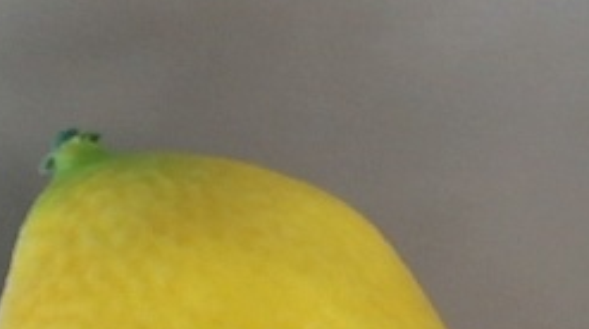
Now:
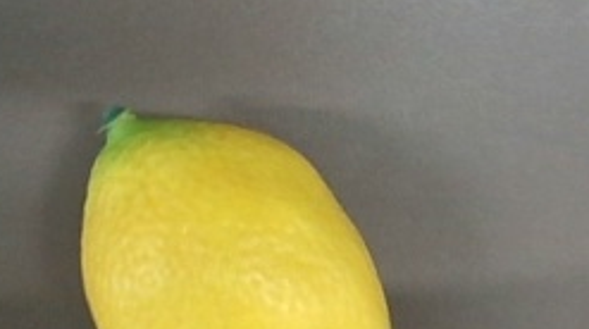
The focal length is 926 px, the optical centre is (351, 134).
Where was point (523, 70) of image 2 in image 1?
out of view
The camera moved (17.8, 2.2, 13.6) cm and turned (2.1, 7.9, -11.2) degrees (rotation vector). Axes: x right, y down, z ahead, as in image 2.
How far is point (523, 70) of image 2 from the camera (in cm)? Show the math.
Match in image 1: out of view, so can't triangulate
Depth by eye ≈ 23.1 cm
